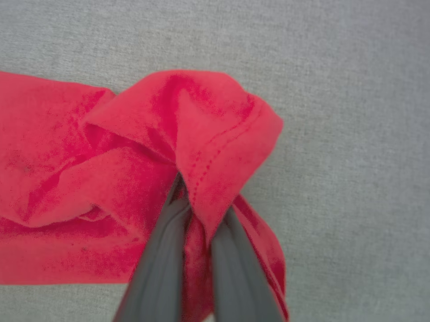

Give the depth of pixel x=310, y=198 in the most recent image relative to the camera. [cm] 14.9 cm
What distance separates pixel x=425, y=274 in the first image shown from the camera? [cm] 15.3 cm
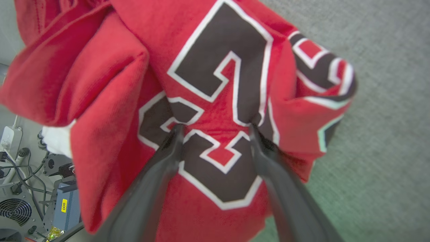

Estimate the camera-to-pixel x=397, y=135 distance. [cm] 7.1 cm
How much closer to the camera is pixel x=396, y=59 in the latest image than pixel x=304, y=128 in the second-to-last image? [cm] 8.0 cm
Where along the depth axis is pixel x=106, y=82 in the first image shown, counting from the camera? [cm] 14.2 cm
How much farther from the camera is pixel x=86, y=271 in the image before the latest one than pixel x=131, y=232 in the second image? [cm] 7.9 cm
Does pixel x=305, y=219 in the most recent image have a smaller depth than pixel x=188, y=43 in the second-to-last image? yep
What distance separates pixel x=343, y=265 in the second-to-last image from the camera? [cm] 14.8 cm
